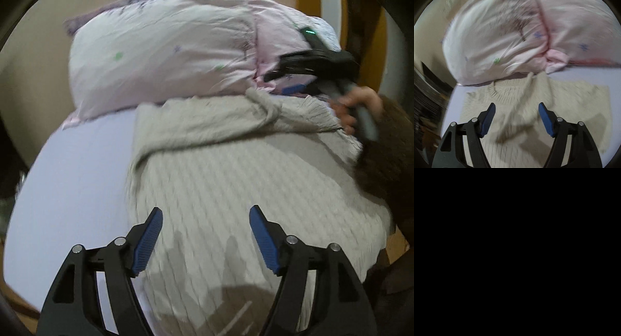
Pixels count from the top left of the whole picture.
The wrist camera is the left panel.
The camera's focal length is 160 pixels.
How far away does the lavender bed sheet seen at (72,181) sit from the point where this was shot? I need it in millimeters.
Roughly 187 millimeters.

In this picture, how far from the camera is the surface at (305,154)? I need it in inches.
Maybe 8.7 inches.

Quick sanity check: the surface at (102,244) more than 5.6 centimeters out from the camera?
Yes

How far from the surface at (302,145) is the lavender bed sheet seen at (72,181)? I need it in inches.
~15.1 inches

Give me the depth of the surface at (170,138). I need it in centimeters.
I'd say 24.1 centimeters.

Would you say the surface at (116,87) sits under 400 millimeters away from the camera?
Yes

